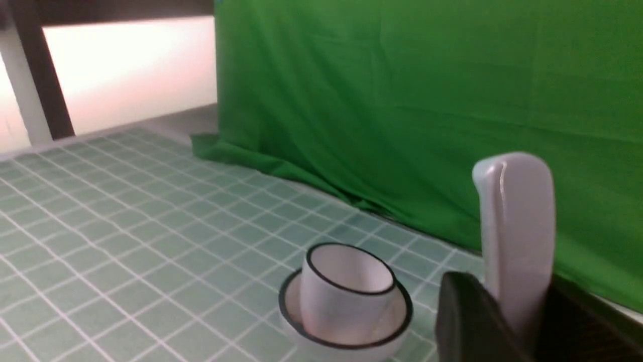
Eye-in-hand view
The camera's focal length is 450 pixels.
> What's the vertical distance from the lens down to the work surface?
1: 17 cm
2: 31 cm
2
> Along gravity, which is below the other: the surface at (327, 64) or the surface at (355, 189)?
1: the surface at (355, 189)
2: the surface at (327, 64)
1
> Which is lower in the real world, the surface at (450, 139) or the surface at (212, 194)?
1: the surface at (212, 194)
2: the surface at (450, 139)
1
